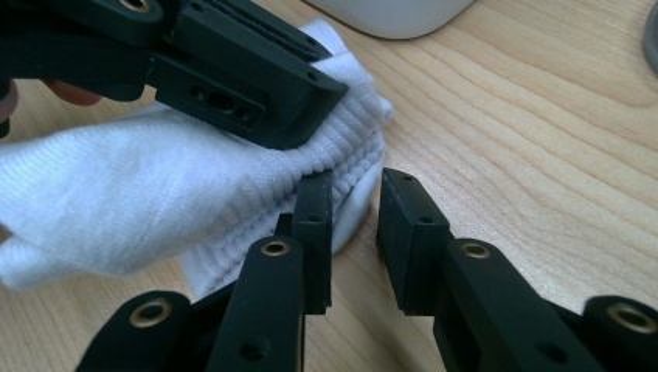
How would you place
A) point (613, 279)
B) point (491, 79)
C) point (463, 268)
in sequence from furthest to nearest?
point (491, 79), point (613, 279), point (463, 268)

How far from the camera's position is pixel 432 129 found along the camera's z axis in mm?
127

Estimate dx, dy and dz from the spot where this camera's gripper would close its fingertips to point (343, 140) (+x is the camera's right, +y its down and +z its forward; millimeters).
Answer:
(-5, -19, -19)

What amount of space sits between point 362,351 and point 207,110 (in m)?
0.08

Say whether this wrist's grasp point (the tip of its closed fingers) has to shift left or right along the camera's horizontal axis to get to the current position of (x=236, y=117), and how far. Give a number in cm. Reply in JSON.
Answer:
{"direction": "left", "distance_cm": 2.9}

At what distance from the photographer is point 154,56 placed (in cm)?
6.8

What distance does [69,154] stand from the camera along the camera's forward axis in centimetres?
6.5

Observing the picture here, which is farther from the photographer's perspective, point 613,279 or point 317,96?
point 613,279

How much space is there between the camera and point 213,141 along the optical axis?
0.08m

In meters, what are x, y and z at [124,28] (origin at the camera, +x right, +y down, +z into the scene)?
(-0.040, -0.031, 0.066)

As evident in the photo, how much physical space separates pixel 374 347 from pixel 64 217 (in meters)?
0.08

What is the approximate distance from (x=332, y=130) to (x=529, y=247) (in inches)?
2.84

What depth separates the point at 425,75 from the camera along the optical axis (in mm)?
139

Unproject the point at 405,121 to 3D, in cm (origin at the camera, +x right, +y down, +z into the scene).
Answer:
(3.0, -2.5, 13.0)

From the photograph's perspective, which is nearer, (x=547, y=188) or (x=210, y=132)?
(x=210, y=132)

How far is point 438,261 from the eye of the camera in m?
0.07

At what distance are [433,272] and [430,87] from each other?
87 mm

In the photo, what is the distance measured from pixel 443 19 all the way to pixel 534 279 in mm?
108

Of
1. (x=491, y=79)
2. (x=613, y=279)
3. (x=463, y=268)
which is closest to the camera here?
(x=463, y=268)

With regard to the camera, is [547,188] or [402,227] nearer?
[402,227]

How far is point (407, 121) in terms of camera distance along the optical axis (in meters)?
0.13

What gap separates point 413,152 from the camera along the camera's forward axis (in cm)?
12.4

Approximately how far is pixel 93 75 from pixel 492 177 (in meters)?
0.12

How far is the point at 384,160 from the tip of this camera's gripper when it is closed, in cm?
2.0

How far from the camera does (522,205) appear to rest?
111 mm

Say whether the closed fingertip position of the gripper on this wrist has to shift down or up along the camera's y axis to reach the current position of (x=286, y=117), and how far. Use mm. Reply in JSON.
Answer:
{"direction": "up", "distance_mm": 22}

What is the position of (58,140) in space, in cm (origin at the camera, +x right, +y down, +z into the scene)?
(-5.3, -0.9, 6.5)
